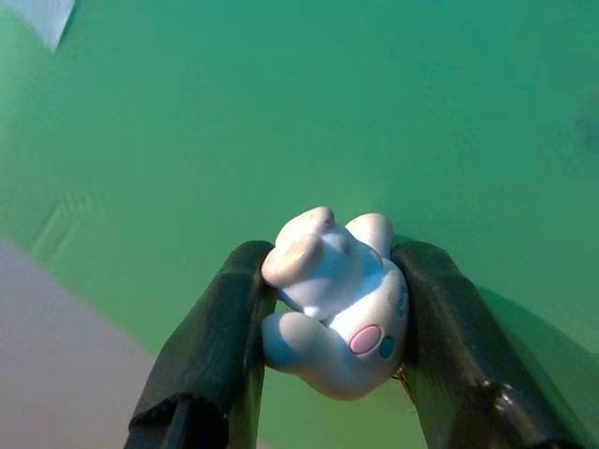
The true width of the little white toy near (x=333, y=273) is 2.5 cm.
